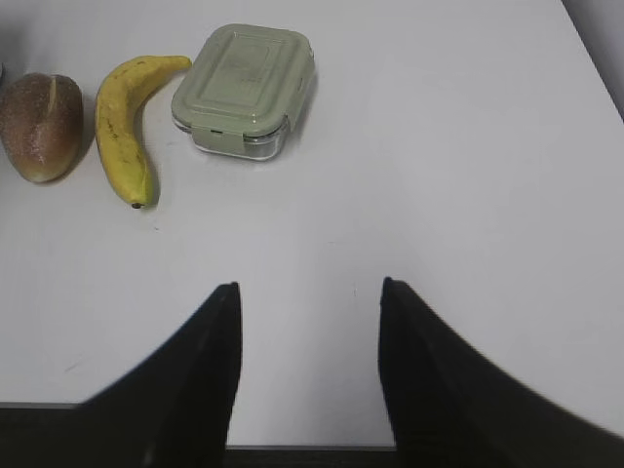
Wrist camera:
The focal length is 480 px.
**Question:** Can you tell me the distance from the gripper's fingers to the bread?
**Answer:** The distance separating the bread from the fingertips is 382 mm.

